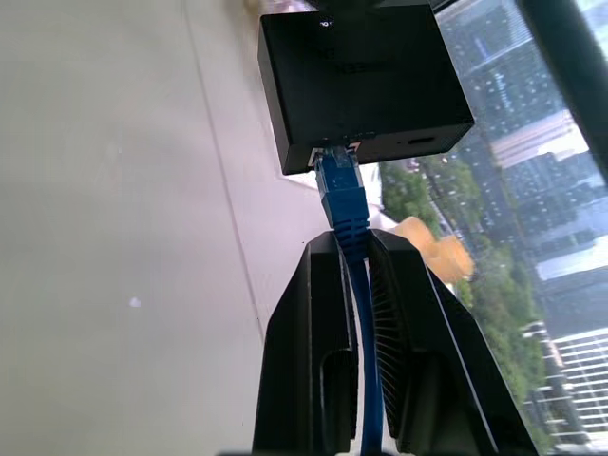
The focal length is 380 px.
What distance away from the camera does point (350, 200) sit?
9.3cm

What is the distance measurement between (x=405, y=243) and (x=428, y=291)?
0.02 metres

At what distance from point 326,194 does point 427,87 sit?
43mm

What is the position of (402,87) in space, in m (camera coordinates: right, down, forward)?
(0.029, -0.039, 0.104)

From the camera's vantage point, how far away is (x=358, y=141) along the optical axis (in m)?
0.10

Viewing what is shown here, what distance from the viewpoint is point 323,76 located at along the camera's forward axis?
0.340ft

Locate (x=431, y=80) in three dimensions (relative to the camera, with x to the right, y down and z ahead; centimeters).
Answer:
(3.7, -4.1, 10.4)

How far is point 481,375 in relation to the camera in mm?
60

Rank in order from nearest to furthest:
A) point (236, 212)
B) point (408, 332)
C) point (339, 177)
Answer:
point (408, 332), point (339, 177), point (236, 212)

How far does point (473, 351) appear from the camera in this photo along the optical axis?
0.06m

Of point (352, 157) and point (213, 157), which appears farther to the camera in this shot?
point (213, 157)

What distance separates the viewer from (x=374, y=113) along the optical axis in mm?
102

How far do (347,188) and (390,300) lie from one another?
0.112 feet

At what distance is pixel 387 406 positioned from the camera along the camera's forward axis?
0.07 meters

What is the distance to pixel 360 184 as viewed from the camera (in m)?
0.10

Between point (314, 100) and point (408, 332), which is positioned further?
point (314, 100)

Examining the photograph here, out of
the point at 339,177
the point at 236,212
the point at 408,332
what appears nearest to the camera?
the point at 408,332

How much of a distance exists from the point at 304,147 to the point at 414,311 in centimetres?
5.6

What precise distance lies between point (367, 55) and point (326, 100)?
1.8cm

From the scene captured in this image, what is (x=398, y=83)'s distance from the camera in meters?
0.10

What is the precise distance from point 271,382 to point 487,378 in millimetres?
35

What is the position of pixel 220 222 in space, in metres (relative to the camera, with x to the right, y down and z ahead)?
(-0.059, -0.004, 0.283)

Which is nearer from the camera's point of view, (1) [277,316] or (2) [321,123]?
(1) [277,316]
